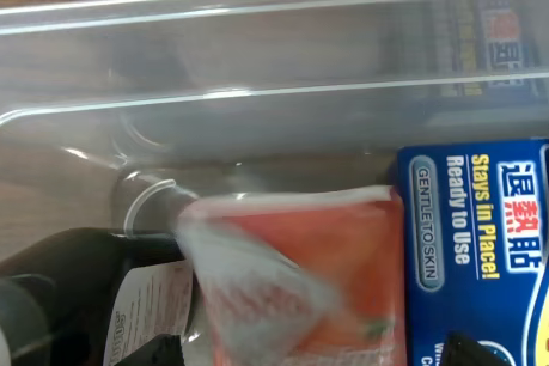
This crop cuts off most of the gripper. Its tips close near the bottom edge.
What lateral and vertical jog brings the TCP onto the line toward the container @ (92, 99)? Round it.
left: 5 centimeters, up: 6 centimeters
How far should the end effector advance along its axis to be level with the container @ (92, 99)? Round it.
around 3 centimeters
